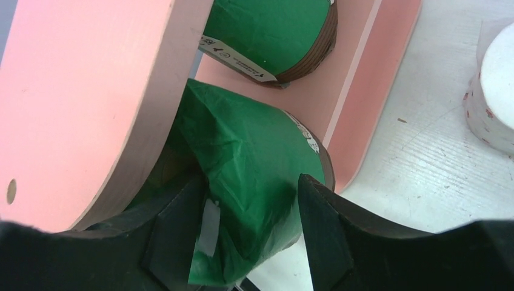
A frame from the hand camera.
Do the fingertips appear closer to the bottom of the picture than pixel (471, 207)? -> No.
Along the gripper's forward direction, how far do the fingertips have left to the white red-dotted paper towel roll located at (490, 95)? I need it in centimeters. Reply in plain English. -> About 9.5 cm.
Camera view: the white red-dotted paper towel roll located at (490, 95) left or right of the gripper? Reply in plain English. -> I'd say right.
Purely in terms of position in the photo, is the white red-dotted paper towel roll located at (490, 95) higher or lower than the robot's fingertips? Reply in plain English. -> The white red-dotted paper towel roll located at (490, 95) is higher in the photo.
